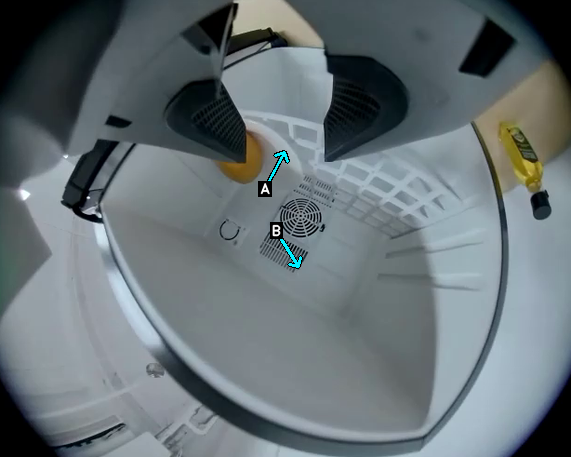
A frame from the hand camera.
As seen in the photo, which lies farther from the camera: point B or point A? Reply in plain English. Point B is further.
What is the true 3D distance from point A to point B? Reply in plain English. They're about 19.0 cm apart.
